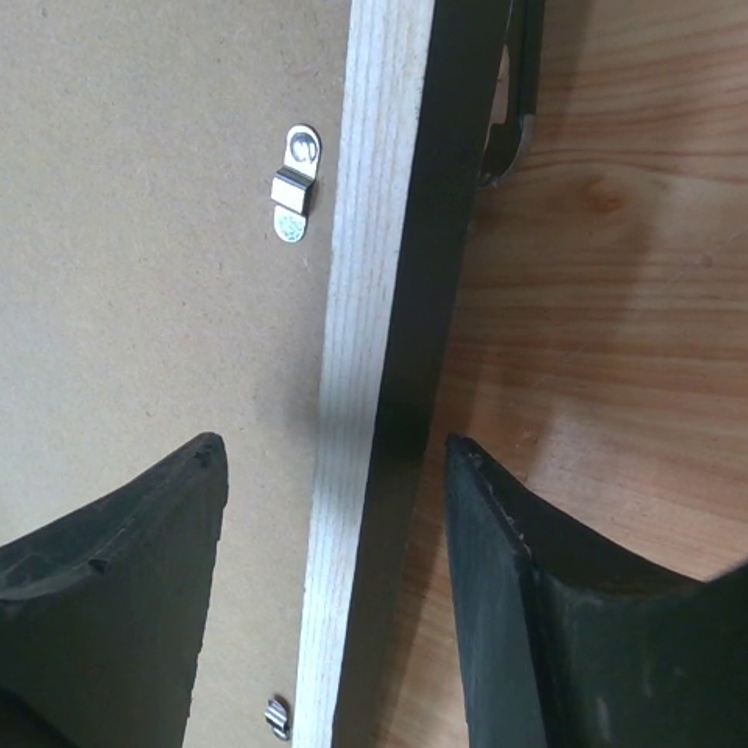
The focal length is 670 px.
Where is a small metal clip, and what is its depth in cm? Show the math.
Position in the image: (293, 179)
Endpoints: (282, 239), (305, 126)
Size in the image = √((305 − 282)² + (239 − 126)²) = 115 px
Real size ≈ 2.3 cm
Distance from the camera = focal length × real size ÷ size in the image = 670 × 2.3 ÷ 115 = 13.4 cm
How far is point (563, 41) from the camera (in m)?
0.139
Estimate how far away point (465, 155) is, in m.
0.115
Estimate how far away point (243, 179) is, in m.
0.146
